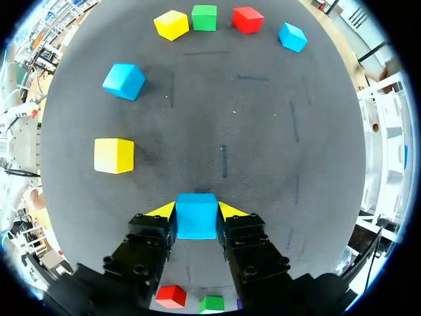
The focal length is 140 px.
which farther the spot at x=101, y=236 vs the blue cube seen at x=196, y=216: the spot at x=101, y=236
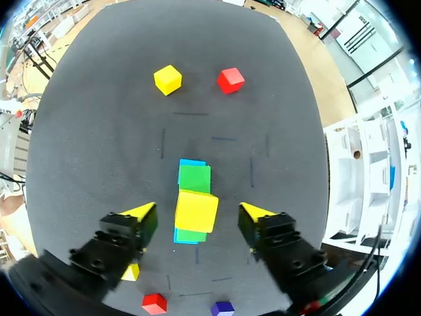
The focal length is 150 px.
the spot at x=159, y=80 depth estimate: 0.18 meters
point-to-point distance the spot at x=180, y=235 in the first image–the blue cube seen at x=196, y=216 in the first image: 0.02 meters
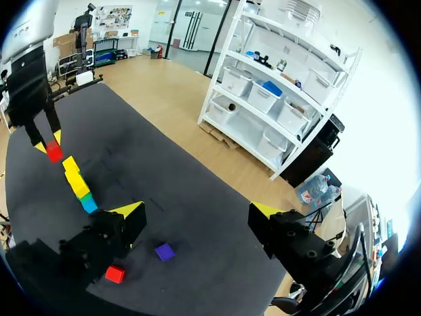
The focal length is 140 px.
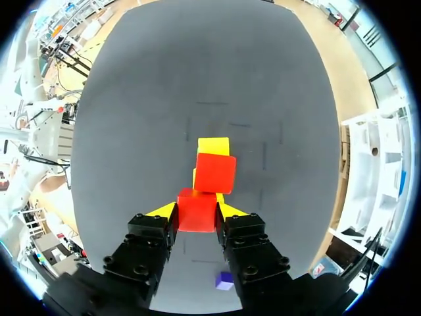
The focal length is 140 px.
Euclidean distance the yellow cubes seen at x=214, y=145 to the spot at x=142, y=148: 0.15 meters
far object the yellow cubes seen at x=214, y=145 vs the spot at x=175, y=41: the spot at x=175, y=41
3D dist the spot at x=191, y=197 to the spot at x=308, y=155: 0.24 meters
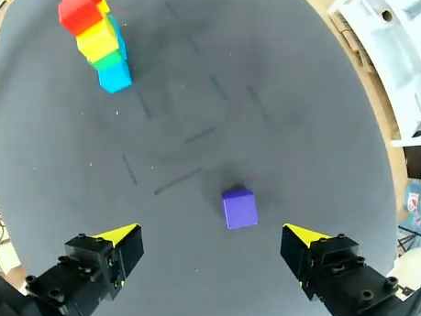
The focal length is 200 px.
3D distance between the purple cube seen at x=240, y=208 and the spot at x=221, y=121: 0.09 meters
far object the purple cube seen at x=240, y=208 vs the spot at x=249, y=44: the spot at x=249, y=44
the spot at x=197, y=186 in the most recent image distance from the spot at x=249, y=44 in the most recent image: 0.18 meters
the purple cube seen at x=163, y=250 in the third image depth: 0.22 meters
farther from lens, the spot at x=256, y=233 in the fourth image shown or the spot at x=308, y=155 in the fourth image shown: the spot at x=308, y=155 in the fourth image shown
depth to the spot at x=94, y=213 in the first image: 0.13 meters
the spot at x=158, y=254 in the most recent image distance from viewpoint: 0.20 meters
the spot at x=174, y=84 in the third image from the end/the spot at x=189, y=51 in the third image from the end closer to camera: the spot at x=174, y=84 in the third image from the end
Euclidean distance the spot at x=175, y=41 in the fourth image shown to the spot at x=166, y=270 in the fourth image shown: 0.52 meters
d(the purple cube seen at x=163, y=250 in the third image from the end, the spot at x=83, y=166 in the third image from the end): 0.32 meters
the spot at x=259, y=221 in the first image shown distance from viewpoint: 0.06 meters
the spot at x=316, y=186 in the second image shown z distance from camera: 0.25 meters
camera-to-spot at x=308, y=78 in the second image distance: 0.29 meters
